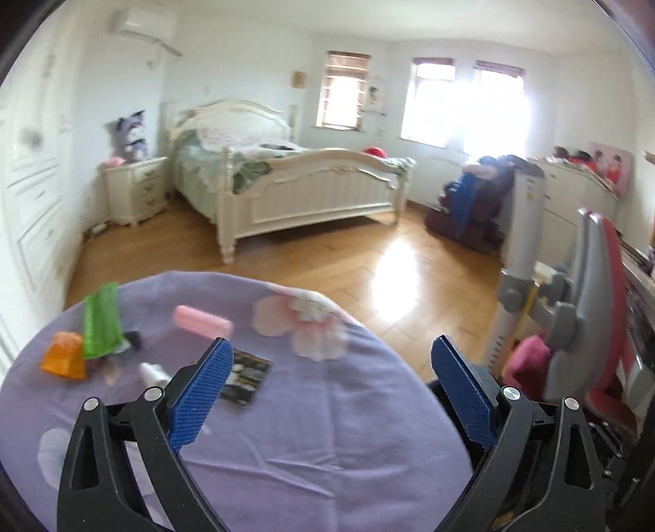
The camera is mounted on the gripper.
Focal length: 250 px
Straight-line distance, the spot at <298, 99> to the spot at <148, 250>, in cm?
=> approximately 309.0 centimetres
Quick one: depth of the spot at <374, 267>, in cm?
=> approximately 163.4 centimetres
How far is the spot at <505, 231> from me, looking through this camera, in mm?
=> approximately 2231 millimetres
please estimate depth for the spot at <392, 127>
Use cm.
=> approximately 318.2 centimetres
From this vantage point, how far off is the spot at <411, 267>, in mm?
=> approximately 1699 millimetres
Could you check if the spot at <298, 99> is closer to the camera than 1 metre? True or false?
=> false
